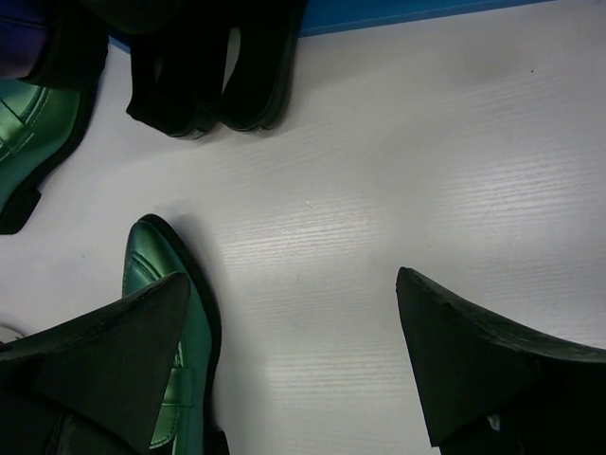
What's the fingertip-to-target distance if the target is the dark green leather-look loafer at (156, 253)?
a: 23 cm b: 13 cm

a

